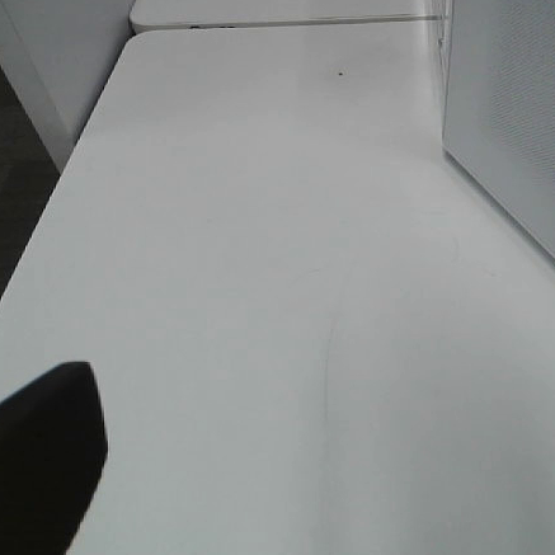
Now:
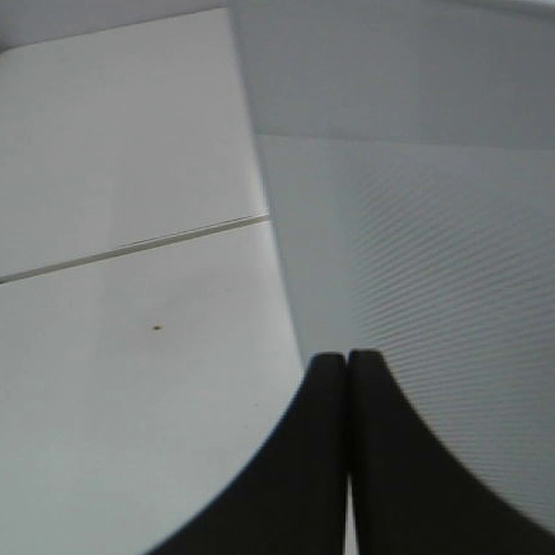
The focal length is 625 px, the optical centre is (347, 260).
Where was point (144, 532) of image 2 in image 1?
[327, 174]
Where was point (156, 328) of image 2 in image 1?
[340, 74]
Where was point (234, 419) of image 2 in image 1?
[385, 133]
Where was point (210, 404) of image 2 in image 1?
[371, 122]
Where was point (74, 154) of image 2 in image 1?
out of view
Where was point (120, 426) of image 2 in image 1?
[314, 123]
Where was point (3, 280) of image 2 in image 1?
[234, 26]
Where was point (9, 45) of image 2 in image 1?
out of view
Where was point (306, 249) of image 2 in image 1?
[470, 3]
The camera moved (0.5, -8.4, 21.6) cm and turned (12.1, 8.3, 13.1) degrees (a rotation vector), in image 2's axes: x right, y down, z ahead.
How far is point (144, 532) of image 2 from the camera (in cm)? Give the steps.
Match in image 1: (327, 174)
Lens distortion: small
Without the rotation = (327, 174) rotated by (-12.1, -8.3, -13.1) degrees = (232, 323)
Disparity in y = 323 - 532 = -209 px
Pixels from centre = 323 - 260 = 63 px
Depth = (focal length × move down - pixels from centre × move ahead) / disparity = (625 × (-8.4) - 63 × 21.6) / (-209) = (-5250 - 1360.8) / (-209) = -6610.8 / (-209) = 31.6 cm
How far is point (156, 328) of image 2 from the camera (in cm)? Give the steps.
Match in image 1: (340, 74)
Lens distortion: small
Without the rotation = (340, 74) rotated by (-12.1, -8.3, -13.1) degrees = (225, 225)
Disparity in y = 225 - 328 = -103 px
Pixels from centre = 225 - 260 = -35 px
Depth = (focal length × move down - pixels from centre × move ahead) / disparity = (625 × (-8.4) - (-35) × 21.6) / (-103) = (-5250 - (-756)) / (-103) = -4494 / (-103) = 43.6 cm
